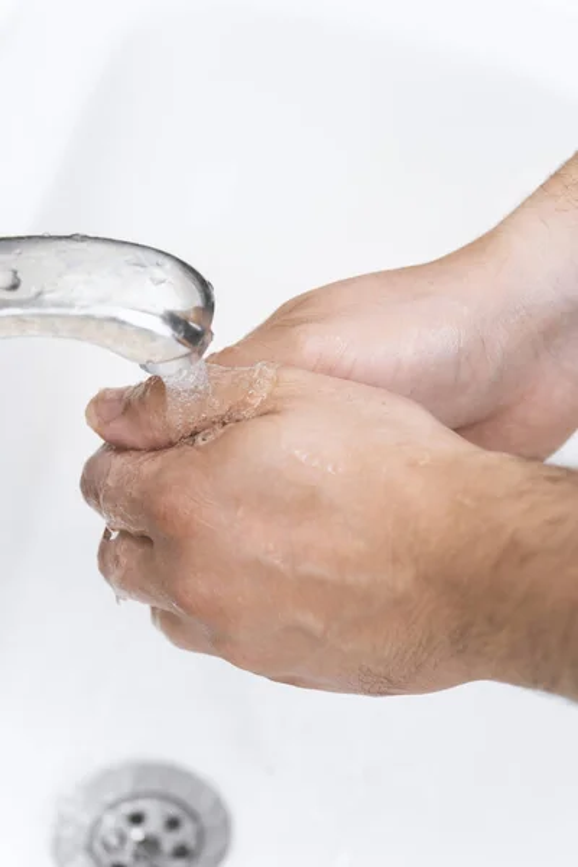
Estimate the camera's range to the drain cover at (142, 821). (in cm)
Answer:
Around 82.3 centimetres
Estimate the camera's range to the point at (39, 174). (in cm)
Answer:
Around 82.5 centimetres
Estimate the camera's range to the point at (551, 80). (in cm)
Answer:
Around 96.4 centimetres
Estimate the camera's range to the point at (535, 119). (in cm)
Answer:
Around 98.5 centimetres
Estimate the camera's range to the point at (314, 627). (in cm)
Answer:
Around 67.5 centimetres
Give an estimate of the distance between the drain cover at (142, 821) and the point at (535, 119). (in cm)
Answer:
Around 39.8 centimetres
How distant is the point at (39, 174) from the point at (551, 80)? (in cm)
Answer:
Around 27.6 centimetres
